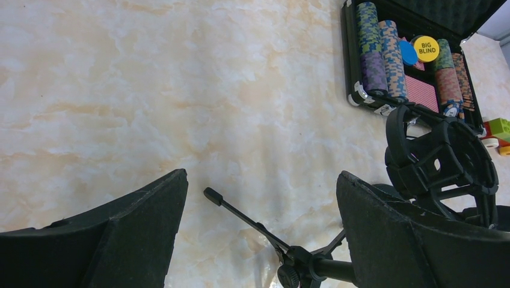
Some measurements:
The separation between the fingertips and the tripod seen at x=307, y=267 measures 128 millimetres.
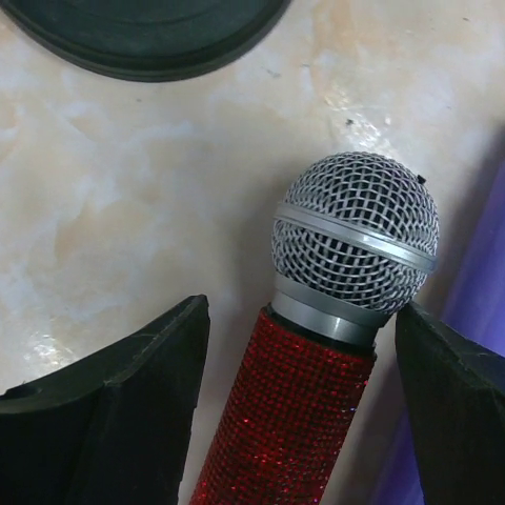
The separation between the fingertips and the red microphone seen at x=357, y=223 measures 45 millimetres.
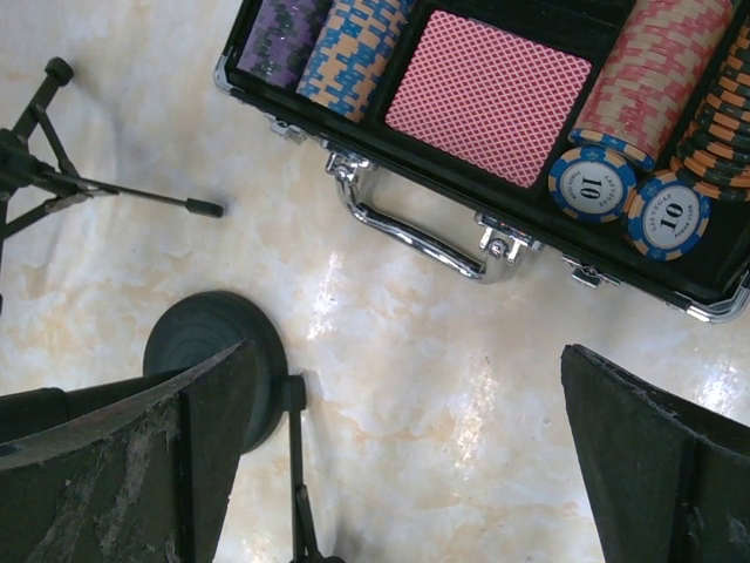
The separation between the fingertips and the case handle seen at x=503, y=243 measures 109 millimetres.
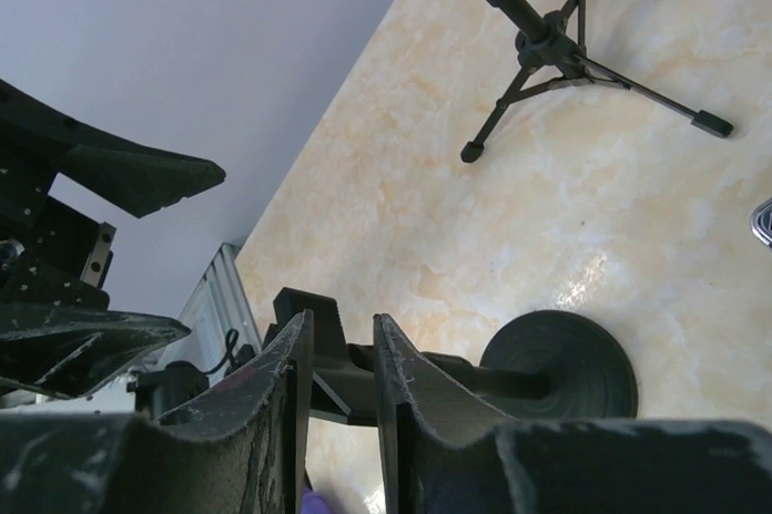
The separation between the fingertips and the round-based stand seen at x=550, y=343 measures 231 millimetres.
